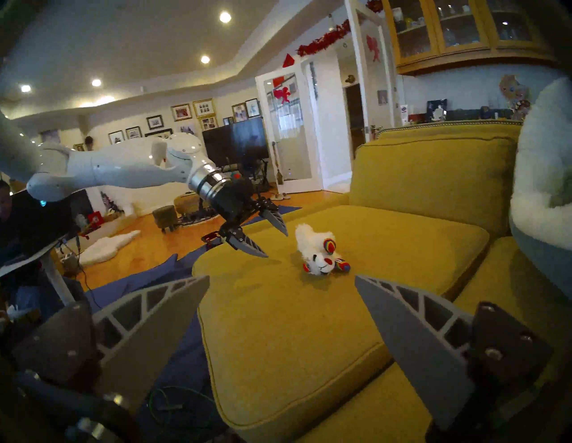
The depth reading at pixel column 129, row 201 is 4.4 m.
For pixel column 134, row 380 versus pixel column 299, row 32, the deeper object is pixel column 299, row 32.
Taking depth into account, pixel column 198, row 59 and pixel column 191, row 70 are 0.5 m apart.
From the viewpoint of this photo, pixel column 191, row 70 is 4.1 m away.
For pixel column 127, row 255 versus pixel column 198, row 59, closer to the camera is pixel column 127, row 255.
